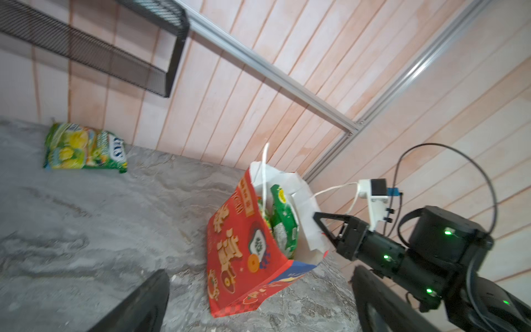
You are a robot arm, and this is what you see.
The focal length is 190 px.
How far ahead of the fingertips, along the gripper's axis, is the bag located at [249, 270] in inches? Reply in plain English.
Something like 5.7 in.

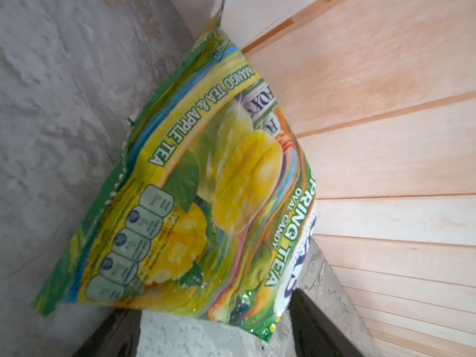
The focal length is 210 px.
How far ahead of the fingertips, along the gripper's axis, is the green packet located at [190, 240] in inches? Reply in plain English.
Something like 0.2 in.

